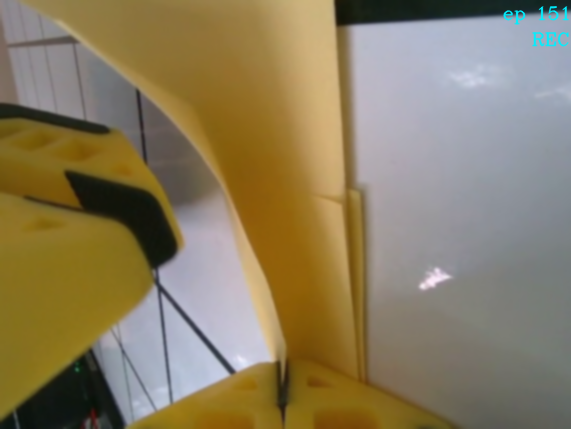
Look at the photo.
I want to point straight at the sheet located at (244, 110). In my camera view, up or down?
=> up
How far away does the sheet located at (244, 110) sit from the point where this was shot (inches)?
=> around 3 in
